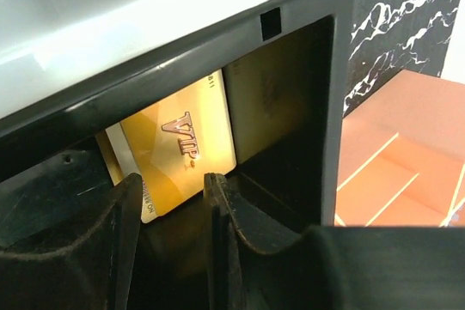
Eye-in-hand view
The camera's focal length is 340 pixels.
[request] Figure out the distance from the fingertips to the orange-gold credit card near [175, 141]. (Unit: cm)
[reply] 2.1
